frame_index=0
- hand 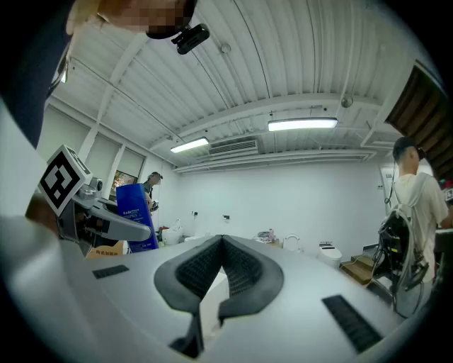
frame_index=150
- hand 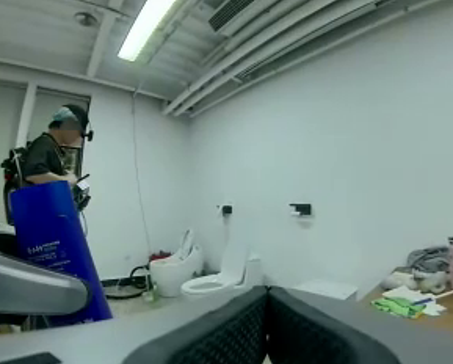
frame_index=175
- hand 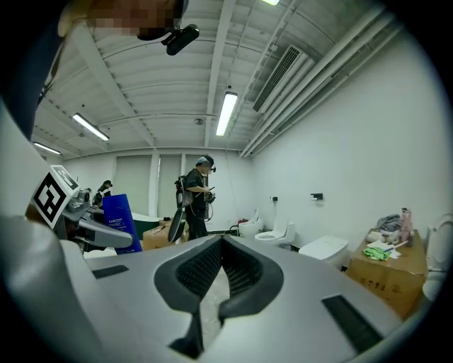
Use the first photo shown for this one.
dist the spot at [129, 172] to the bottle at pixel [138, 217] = 356 cm
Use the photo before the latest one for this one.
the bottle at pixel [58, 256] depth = 16 cm
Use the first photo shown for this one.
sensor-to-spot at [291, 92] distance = 120 cm
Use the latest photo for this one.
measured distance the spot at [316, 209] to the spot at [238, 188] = 228 cm
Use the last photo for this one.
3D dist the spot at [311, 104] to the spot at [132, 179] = 483 cm
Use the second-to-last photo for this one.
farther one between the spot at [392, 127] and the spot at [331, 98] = the spot at [331, 98]
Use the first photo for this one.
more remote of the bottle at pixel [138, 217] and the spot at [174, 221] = the spot at [174, 221]
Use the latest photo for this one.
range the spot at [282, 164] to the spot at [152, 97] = 289 cm
